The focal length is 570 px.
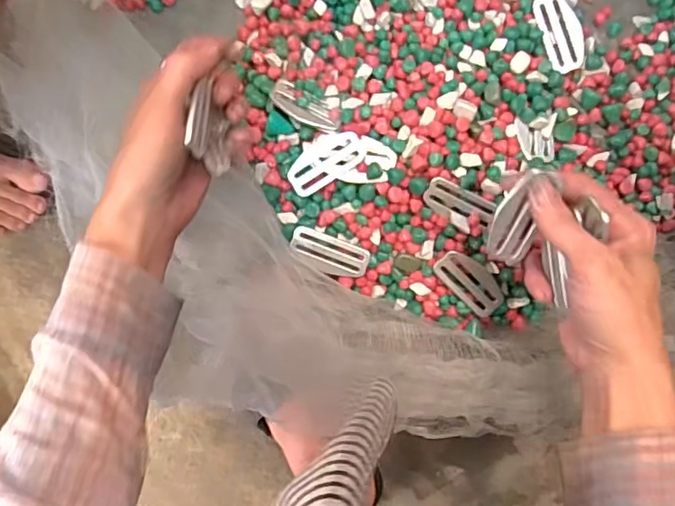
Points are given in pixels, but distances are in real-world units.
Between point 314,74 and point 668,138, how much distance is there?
270 millimetres

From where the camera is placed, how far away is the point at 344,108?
1.379ft

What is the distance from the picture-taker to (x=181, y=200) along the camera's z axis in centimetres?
34.6

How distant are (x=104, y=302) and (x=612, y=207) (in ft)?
0.93

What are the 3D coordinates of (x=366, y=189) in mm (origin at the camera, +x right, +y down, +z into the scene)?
(21, -46, 414)

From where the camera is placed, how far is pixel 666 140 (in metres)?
0.43

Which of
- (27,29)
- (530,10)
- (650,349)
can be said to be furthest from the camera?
(530,10)

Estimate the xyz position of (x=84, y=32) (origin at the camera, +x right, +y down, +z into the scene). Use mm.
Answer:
(-180, -158, 407)

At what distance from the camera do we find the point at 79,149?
0.39 m

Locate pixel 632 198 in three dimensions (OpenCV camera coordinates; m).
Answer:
(0.229, -0.042, 0.442)

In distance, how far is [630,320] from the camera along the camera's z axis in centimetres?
28.8

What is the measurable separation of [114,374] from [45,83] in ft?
0.72

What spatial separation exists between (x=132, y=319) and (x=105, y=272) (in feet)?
0.10

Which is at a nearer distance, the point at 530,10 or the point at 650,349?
the point at 650,349

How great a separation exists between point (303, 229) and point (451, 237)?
110 mm

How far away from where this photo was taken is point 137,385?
31.4cm

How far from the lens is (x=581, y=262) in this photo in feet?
0.97

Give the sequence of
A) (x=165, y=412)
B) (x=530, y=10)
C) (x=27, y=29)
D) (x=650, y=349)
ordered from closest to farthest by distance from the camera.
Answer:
(x=650, y=349) < (x=27, y=29) < (x=530, y=10) < (x=165, y=412)

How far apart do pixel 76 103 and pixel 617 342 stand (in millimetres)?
375

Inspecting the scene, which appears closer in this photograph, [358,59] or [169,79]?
[169,79]

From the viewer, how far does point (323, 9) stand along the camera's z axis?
43.9cm

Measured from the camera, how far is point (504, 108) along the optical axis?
42.7cm

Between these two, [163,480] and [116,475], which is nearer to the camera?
[116,475]
